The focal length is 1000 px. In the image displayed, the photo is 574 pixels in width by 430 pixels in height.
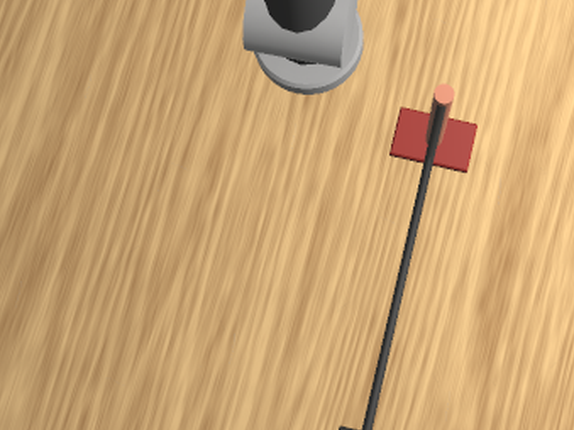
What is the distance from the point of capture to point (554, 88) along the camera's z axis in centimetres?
109.7

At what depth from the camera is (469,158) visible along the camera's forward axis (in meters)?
1.084

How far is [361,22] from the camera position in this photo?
1.128m

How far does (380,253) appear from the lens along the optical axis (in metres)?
1.095

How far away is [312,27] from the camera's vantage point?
988 millimetres
